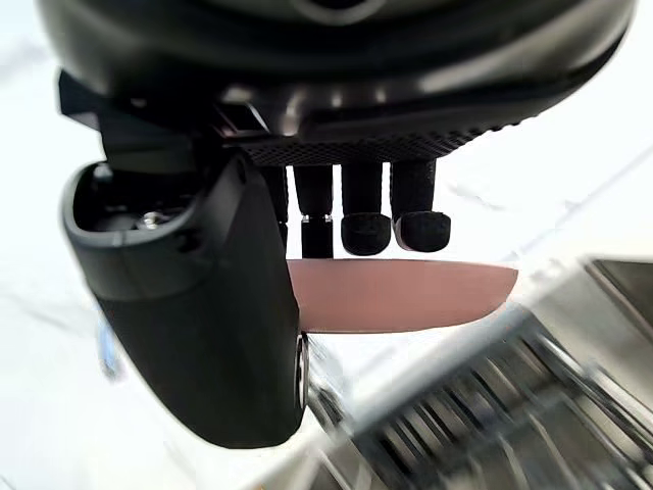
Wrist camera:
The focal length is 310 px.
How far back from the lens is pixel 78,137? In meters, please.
0.576 meters, roughly.

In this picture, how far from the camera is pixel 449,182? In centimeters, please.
Roughly 41.2 centimeters from the viewpoint.

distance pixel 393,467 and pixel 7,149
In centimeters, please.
Just about 89.1 centimeters.

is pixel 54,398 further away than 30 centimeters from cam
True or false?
true

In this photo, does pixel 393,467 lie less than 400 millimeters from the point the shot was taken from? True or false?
true

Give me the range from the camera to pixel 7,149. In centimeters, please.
Estimated at 61.8 centimeters.

